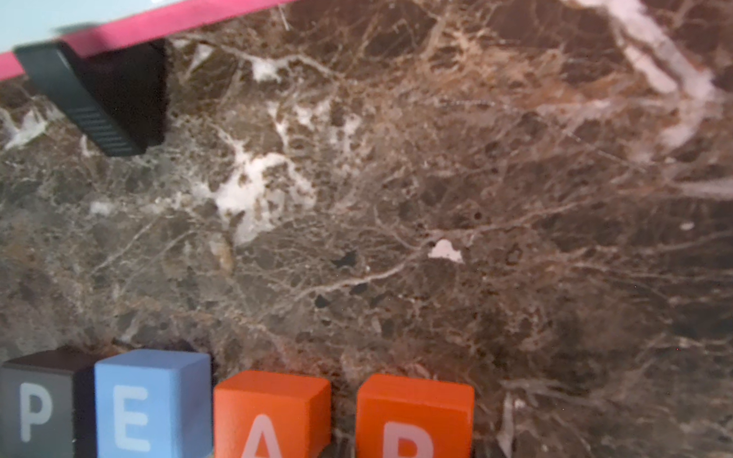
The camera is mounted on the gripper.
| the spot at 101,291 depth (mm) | 140 |
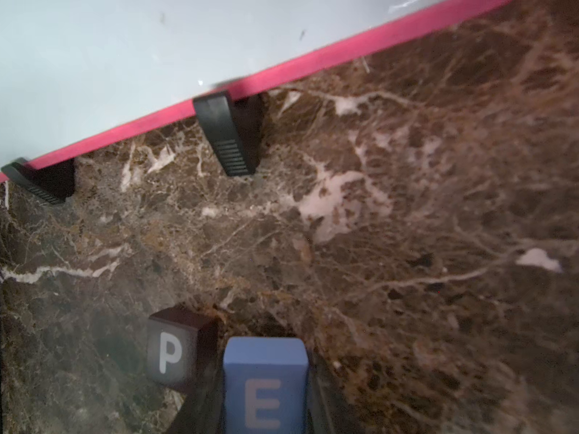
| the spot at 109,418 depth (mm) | 136 |
